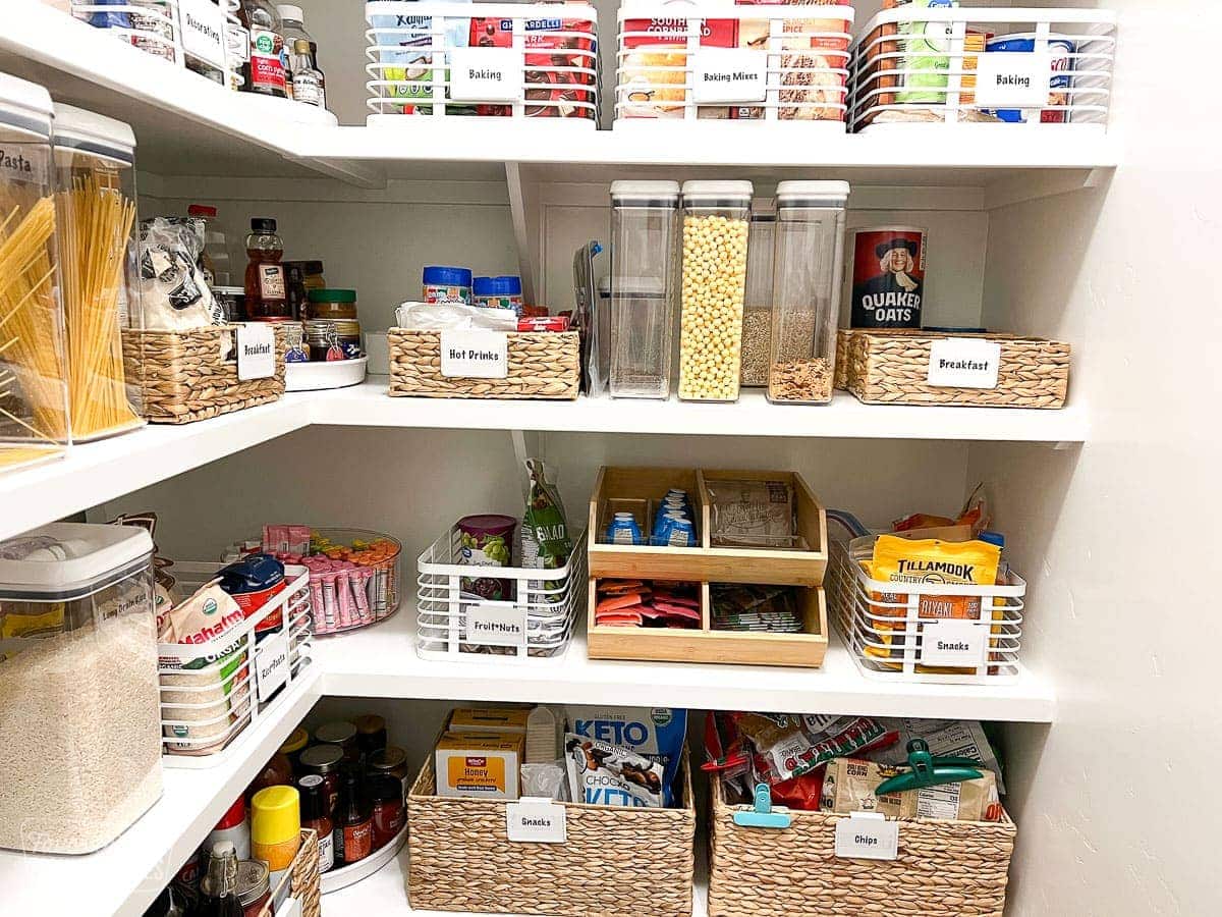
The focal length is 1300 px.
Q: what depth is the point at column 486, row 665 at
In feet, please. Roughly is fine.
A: 6
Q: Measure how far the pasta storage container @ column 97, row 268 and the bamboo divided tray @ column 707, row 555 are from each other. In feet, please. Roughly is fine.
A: 3
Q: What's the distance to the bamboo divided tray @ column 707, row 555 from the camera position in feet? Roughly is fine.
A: 6
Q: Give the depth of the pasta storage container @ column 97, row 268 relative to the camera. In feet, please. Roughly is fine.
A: 4
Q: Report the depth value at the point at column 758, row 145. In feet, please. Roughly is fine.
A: 5
